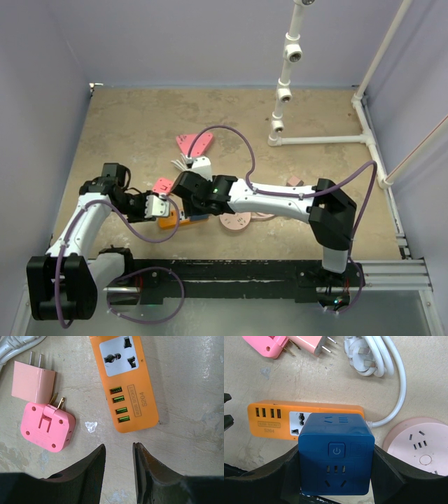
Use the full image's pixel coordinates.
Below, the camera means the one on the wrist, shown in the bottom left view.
Input: Along the approach direction, how far is the orange power strip at <127, 381> past the fingertips? Tell me briefly.
Output: 5.1 cm more.
Input: How far should you strafe to line up with the orange power strip at <127, 381>? Tell me briefly.
Output: 0.6 cm to the right, more or less.
